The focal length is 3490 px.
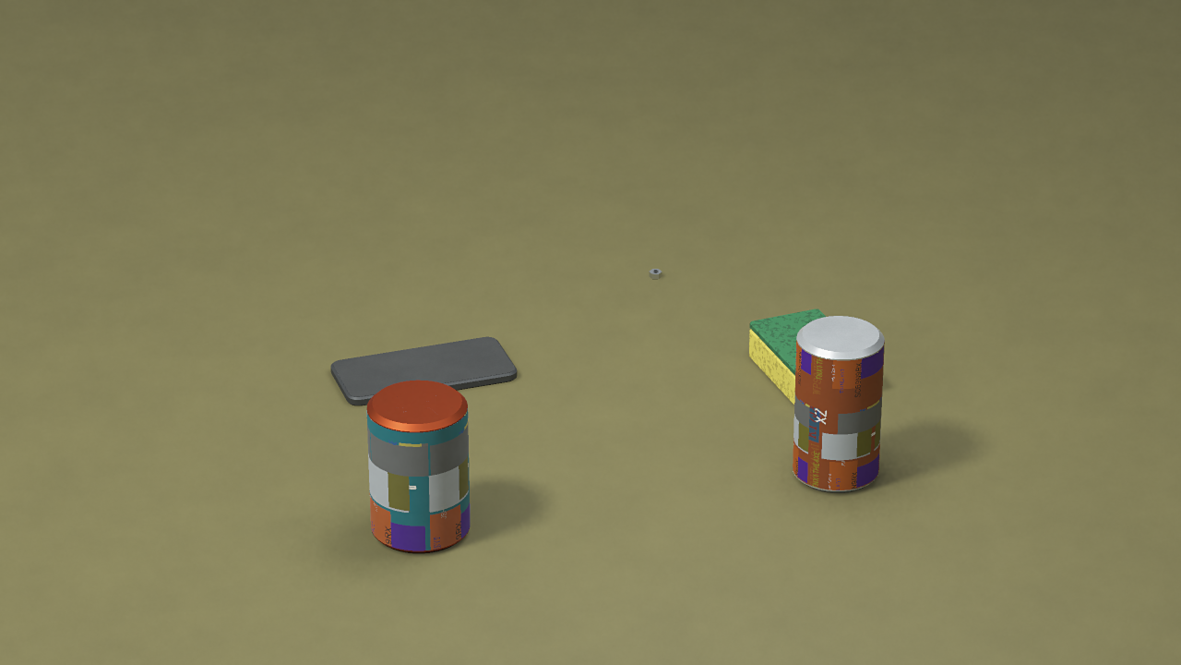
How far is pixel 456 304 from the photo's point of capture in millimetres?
2934

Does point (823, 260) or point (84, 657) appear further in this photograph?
point (823, 260)

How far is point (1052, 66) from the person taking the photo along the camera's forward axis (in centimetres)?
337.1

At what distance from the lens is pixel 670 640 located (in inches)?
97.63

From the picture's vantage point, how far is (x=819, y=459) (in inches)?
104.13

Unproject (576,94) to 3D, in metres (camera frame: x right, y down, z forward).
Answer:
(-0.014, -0.225, 3.312)

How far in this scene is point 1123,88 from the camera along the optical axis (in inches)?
130.88

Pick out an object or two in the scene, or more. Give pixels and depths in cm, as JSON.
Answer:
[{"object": "can", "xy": [838, 404], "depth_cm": 261.8}]

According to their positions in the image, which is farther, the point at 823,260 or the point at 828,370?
the point at 823,260

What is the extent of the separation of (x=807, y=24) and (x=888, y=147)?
0.293 meters

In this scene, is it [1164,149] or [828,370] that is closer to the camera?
[828,370]

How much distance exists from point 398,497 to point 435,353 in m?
0.301

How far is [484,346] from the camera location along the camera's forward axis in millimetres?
2850

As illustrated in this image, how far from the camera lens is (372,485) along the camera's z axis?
2577mm

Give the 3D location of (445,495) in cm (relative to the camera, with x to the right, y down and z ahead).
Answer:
(-10.7, 11.9, 256.2)

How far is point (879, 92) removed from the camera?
3.315 metres

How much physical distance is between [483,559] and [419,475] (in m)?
0.084

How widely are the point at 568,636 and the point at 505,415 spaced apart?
32.5cm
